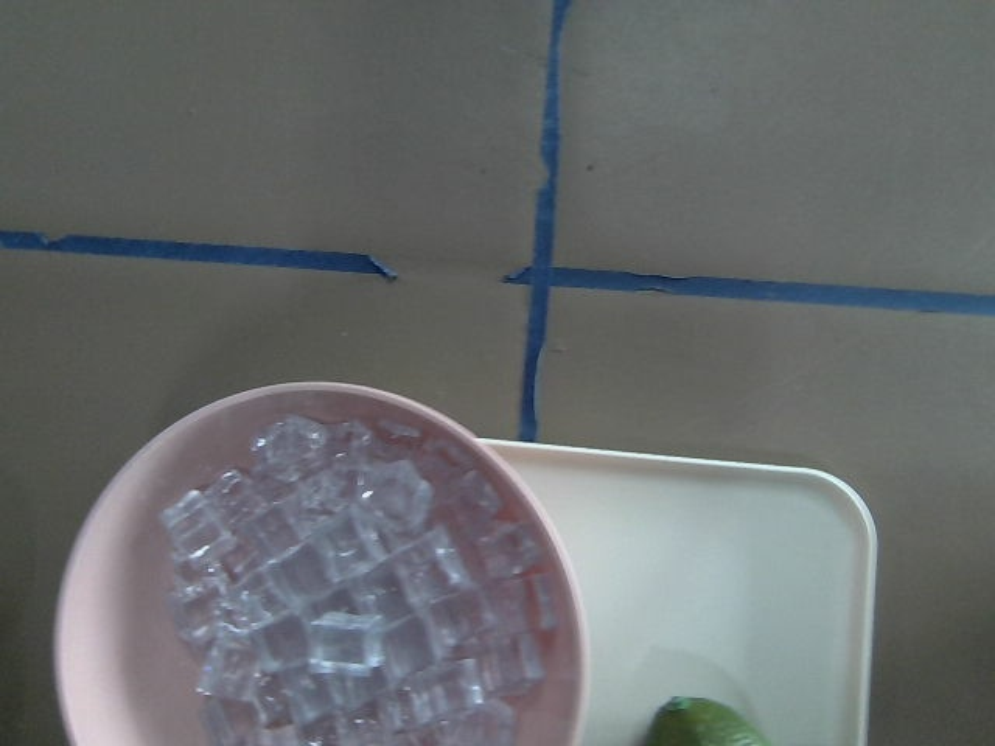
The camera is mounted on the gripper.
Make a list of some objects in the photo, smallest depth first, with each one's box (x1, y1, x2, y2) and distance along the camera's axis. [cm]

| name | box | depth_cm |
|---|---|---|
| pink bowl | [54, 382, 588, 746] | 30.4 |
| clear ice cube | [477, 522, 543, 578] | 30.5 |
| clear ice cube | [446, 471, 502, 539] | 30.8 |
| clear ice cube | [476, 633, 544, 696] | 30.8 |
| clear ice cube | [382, 615, 438, 682] | 31.1 |
| clear ice cube | [426, 587, 494, 650] | 31.1 |
| clear ice cube | [361, 460, 432, 536] | 31.1 |
| clear ice cube | [392, 525, 473, 606] | 31.1 |
| clear ice cube | [252, 415, 328, 482] | 31.1 |
| clear ice cube | [309, 612, 384, 675] | 31.2 |
| clear ice cube | [350, 560, 414, 623] | 31.2 |
| clear ice cube | [311, 507, 386, 580] | 31.2 |
| clear ice cube | [267, 544, 333, 606] | 31.3 |
| clear ice cube | [277, 665, 334, 729] | 31.5 |
| clear ice cube | [250, 614, 309, 671] | 31.5 |
| clear ice cube | [238, 502, 302, 558] | 31.7 |
| clear ice cube | [204, 469, 267, 525] | 31.7 |
| clear ice cube | [197, 631, 258, 701] | 31.9 |
| white tray | [487, 440, 877, 746] | 35.1 |

